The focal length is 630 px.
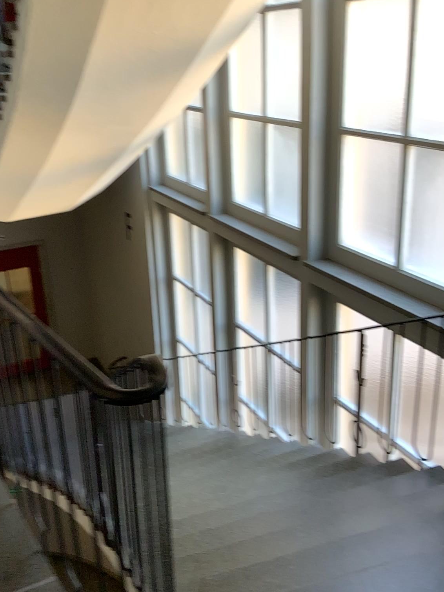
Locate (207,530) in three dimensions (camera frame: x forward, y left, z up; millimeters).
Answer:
(2901, 68, -1058)

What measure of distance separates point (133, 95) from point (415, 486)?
3.27 metres

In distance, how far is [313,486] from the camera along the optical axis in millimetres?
3374

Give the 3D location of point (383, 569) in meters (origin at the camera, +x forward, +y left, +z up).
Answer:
(2.09, -0.52, -0.88)

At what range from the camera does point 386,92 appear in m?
3.89

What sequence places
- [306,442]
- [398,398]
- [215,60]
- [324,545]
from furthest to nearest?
[306,442]
[215,60]
[398,398]
[324,545]

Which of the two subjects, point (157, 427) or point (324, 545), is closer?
point (157, 427)

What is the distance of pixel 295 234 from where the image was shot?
475 centimetres

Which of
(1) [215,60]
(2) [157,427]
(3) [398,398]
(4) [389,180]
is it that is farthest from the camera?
(1) [215,60]

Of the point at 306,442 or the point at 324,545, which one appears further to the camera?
the point at 306,442

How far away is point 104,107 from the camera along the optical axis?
186 inches

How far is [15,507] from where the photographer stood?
2.30 m

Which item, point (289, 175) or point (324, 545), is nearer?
point (324, 545)

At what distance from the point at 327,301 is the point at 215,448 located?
1.40m

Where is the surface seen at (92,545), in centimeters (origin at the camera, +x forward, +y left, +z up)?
(156, 32, -61)

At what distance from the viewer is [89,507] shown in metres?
2.04

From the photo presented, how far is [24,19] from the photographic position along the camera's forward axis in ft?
12.0

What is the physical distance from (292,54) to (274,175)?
88 centimetres

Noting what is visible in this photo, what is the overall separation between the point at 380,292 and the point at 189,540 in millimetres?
2074

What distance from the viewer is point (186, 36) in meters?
3.94

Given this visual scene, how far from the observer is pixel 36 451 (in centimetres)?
226

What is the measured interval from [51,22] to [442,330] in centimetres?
289

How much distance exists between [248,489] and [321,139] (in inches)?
94.6
